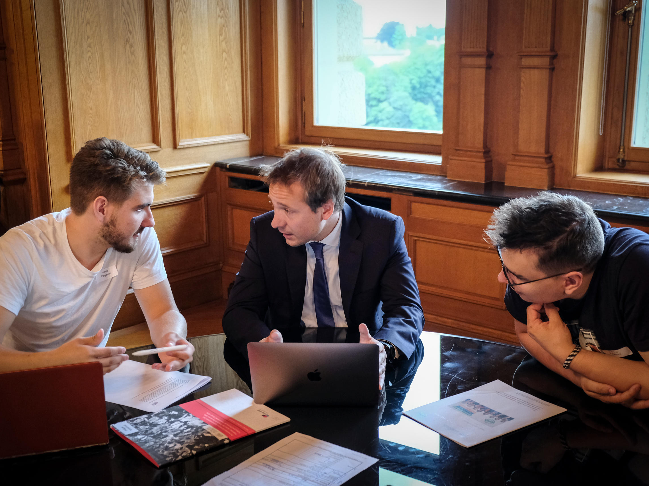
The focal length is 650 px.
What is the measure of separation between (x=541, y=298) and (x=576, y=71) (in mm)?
1875

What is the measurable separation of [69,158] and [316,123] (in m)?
1.65

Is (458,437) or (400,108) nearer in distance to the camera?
(458,437)

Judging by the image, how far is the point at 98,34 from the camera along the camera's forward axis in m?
3.42

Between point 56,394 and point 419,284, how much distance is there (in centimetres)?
240

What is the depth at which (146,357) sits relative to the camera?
1.75 m

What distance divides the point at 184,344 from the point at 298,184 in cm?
60

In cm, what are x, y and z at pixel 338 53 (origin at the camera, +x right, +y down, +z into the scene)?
(9, -122, 415)

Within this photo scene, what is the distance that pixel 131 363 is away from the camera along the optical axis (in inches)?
66.7

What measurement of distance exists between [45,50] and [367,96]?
187 centimetres

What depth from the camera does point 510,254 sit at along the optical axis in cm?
154

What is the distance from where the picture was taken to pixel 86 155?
6.15 feet

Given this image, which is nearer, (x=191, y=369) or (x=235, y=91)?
(x=191, y=369)

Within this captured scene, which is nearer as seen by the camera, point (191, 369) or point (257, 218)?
point (191, 369)

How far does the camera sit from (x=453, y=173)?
11.5 feet

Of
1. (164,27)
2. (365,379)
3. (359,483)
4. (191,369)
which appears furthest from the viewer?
(164,27)

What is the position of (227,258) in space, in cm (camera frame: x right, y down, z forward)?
(-65, 10, 430)

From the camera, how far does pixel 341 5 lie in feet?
13.4

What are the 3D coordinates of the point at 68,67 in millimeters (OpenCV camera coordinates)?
(-1300, -893, 3290)

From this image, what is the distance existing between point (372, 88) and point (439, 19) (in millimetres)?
608

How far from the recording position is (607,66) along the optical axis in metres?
3.15

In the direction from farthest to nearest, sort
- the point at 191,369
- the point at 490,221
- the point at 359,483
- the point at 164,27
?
the point at 164,27, the point at 490,221, the point at 191,369, the point at 359,483

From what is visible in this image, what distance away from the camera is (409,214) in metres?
3.35
